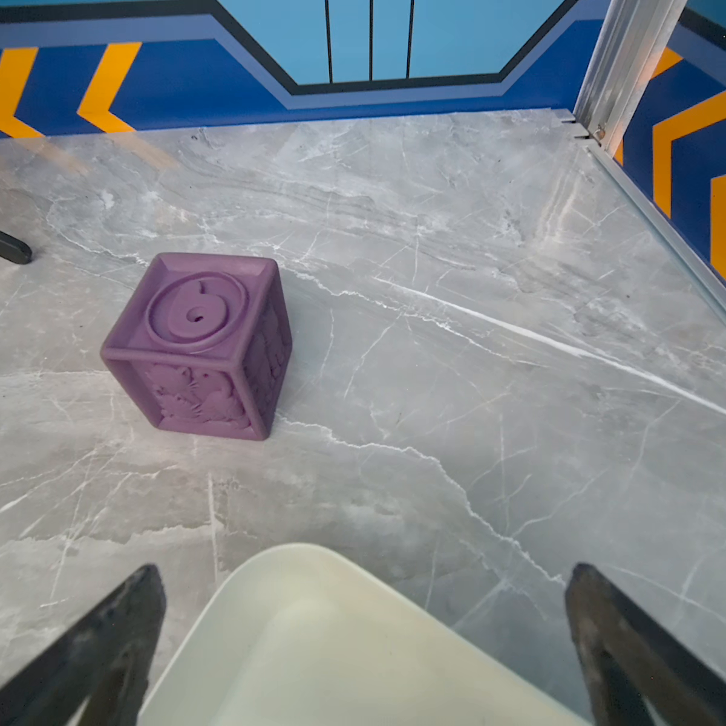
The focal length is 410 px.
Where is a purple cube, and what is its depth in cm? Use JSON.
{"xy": [199, 345], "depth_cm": 15.4}
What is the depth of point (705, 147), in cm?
32.0
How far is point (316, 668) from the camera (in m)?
0.138
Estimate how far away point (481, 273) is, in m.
0.253
